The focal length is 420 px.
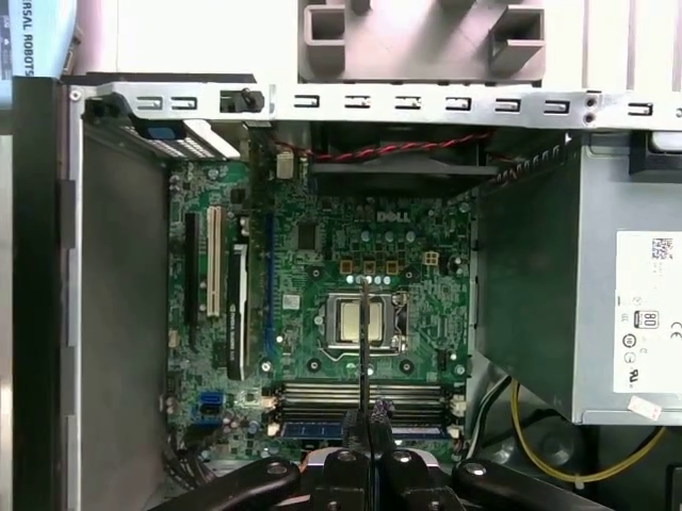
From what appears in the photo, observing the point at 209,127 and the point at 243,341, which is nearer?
the point at 209,127

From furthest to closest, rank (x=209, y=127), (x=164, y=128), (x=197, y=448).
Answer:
(x=197, y=448)
(x=209, y=127)
(x=164, y=128)

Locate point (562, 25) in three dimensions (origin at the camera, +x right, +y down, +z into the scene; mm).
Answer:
(188, -199, 352)

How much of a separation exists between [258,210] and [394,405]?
189 millimetres

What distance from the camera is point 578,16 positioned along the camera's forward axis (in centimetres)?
35.2

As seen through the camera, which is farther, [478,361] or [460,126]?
[478,361]

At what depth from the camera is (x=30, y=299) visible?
7.32 inches

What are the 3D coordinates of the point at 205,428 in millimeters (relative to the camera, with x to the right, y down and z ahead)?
(-108, 134, 337)

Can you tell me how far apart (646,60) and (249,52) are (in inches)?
13.15

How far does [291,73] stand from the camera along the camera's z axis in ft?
1.157

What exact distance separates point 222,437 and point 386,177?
255 millimetres

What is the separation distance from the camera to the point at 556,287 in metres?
0.220

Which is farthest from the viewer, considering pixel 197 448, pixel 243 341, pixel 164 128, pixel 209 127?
pixel 197 448

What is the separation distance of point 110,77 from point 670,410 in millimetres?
313

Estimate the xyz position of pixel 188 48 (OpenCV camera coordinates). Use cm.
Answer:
(-12.7, -17.9, 35.2)

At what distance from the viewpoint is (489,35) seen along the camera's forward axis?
345 millimetres

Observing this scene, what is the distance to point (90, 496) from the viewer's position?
0.800 feet

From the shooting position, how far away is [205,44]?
35.2 centimetres

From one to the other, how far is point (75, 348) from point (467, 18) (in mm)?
365

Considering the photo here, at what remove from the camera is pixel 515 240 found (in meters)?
0.276

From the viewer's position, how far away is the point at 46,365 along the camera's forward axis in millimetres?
187

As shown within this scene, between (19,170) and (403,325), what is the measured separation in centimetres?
26.4
